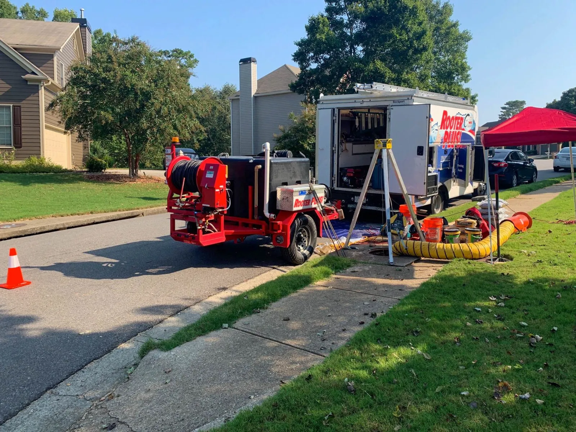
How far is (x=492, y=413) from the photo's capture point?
10.9 ft

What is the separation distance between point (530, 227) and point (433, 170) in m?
2.55

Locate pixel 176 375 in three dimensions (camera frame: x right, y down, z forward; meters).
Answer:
(-0.96, 1.37, 4.19)

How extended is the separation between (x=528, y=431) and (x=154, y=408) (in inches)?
102

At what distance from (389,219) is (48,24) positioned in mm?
28448

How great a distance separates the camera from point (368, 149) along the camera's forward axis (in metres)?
13.8

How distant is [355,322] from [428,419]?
196 centimetres

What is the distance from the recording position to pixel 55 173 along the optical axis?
866 inches

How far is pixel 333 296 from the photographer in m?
6.17

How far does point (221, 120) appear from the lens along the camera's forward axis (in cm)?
4300

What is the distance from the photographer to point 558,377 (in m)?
3.75

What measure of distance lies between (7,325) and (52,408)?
203 cm

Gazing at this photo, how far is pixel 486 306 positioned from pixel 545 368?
1.53 m

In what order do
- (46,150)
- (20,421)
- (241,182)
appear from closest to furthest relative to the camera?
(20,421) → (241,182) → (46,150)

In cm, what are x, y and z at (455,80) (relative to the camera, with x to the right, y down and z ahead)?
(1242, -1002, 3625)

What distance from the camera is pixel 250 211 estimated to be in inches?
314

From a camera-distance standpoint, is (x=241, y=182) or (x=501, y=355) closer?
(x=501, y=355)

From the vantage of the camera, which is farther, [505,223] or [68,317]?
[505,223]

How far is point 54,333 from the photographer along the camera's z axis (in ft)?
17.0

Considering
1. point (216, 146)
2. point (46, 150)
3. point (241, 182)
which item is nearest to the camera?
point (241, 182)

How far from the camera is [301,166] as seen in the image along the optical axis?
841 centimetres

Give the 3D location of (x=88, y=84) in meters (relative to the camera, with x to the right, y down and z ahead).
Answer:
(-7.88, -5.17, 19.28)

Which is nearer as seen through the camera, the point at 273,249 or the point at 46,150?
the point at 273,249
